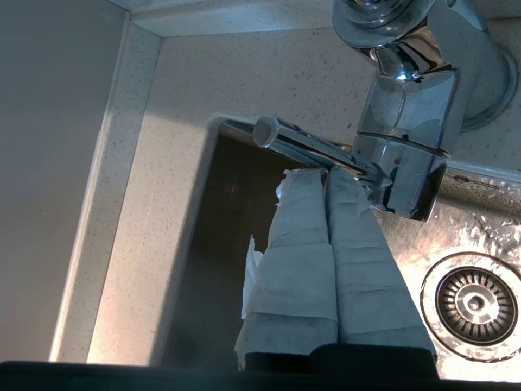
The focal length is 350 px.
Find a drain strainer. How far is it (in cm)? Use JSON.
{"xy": [475, 300], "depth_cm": 39.4}
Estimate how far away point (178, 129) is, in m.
0.407
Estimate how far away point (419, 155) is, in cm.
15.7
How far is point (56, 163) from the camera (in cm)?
42.8
